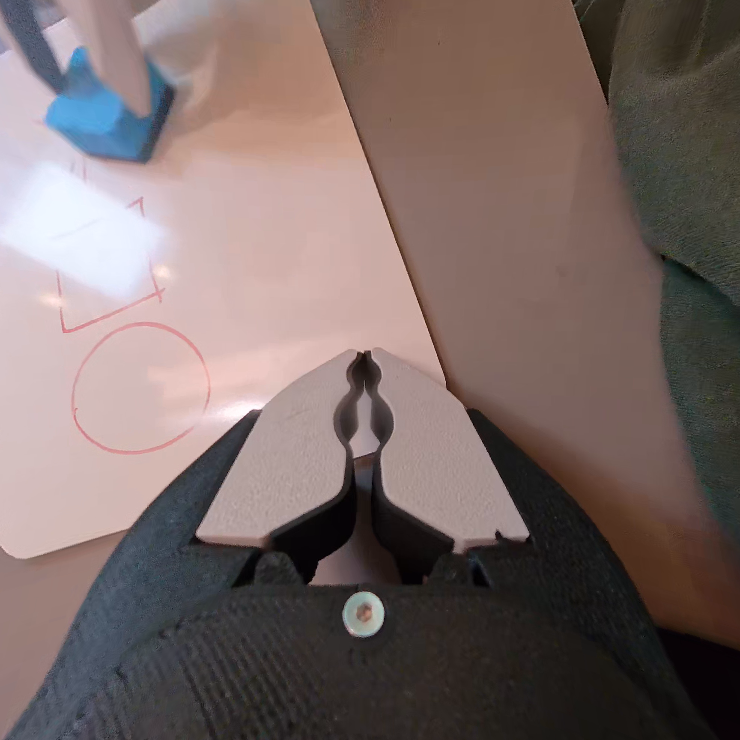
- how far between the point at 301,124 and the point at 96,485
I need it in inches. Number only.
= 8
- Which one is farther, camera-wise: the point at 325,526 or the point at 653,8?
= point at 653,8
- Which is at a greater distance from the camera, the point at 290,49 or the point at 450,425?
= point at 290,49
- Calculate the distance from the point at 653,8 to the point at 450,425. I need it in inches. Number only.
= 7
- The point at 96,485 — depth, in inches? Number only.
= 6
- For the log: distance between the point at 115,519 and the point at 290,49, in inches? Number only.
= 10
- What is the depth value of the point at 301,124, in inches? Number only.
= 7
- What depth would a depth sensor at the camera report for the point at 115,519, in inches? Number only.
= 6
